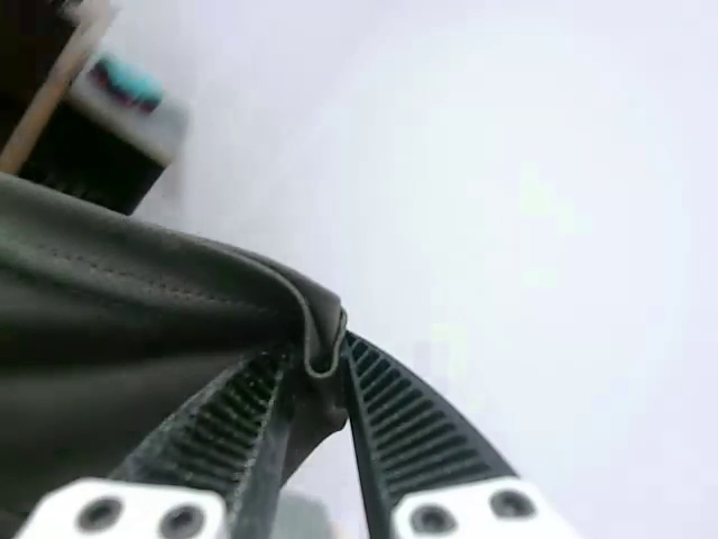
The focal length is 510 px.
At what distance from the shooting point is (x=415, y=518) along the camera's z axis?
7.4cm

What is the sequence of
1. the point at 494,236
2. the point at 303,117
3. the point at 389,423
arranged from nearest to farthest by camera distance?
the point at 389,423, the point at 494,236, the point at 303,117

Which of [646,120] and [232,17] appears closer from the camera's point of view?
[646,120]

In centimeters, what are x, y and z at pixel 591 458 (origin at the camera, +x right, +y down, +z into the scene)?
(24.2, 19.8, 51.8)

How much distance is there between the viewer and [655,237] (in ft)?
1.813

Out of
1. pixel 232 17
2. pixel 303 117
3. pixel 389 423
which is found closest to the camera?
pixel 389 423

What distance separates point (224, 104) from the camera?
47.16 inches

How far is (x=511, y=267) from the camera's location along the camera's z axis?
25.34 inches

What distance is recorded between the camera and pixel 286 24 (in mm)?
1143

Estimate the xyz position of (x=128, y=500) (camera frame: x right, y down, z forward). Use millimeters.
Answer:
(-32, 34, 73)

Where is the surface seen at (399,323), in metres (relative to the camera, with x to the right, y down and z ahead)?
(0.067, 0.086, 0.723)

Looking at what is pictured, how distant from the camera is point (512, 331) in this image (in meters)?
0.612

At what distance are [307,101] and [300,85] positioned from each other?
0.054 meters

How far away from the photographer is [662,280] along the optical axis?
1.748 feet

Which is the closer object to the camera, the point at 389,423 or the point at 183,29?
the point at 389,423

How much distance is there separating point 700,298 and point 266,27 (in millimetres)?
1033

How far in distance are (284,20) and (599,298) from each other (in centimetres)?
93.0

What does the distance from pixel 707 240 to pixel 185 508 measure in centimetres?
59.3

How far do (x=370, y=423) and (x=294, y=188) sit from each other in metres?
0.916

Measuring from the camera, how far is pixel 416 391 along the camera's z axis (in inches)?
4.18

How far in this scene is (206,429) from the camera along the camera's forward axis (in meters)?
0.093

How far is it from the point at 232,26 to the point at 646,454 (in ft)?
3.912

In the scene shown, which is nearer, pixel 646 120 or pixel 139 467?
pixel 139 467
